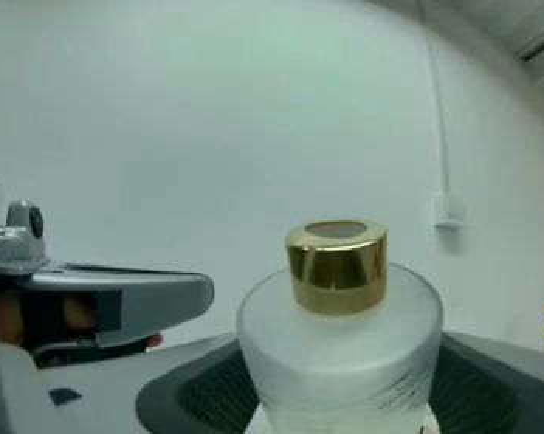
nearest pick (point column 196, row 248, point column 532, row 99): point column 196, row 248
point column 179, row 36 observed depth: 557 mm
camera proximity point column 214, row 323 vs point column 492, row 79: point column 214, row 323
estimated depth of point column 445, row 268: 507 mm
depth reading for point column 464, row 298: 498 mm
